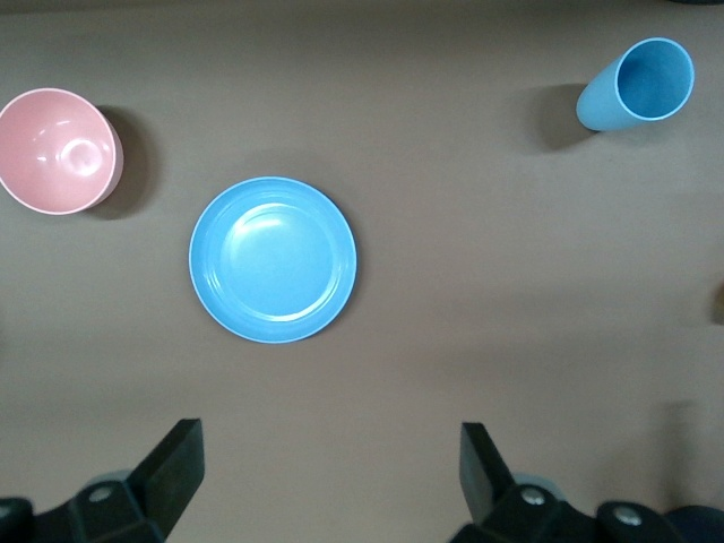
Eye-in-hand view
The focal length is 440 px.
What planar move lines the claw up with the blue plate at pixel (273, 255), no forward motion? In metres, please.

Left 0.10 m, then up 0.04 m.

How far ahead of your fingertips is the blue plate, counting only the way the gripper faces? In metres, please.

~0.38 m.

